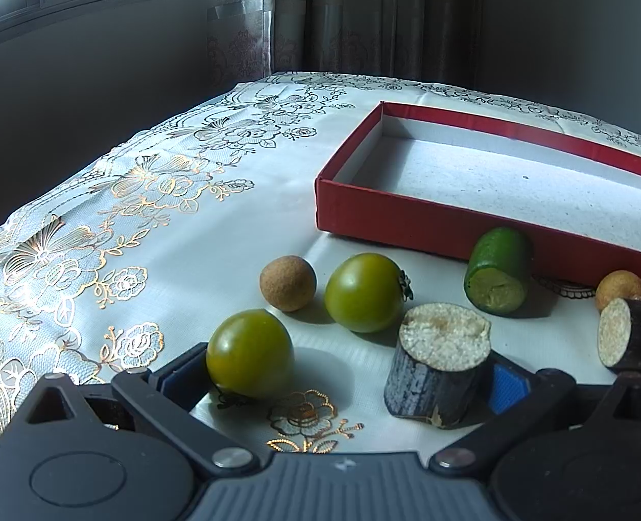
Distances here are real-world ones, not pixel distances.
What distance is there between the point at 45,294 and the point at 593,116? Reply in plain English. Estimated: 132.6 cm.
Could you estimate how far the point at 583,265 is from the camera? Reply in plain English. It's about 16.9 cm away.
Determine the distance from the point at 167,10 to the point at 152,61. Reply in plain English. I get 11.4 cm.
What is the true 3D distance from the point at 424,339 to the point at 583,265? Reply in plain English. Best guess: 11.7 cm.
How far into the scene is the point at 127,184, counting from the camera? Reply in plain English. About 28.8 cm from the camera.
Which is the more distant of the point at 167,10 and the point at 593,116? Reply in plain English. The point at 593,116 is further.
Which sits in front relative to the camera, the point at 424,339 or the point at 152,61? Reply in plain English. The point at 424,339 is closest.
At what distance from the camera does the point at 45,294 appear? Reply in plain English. Its depth is about 18.1 cm.
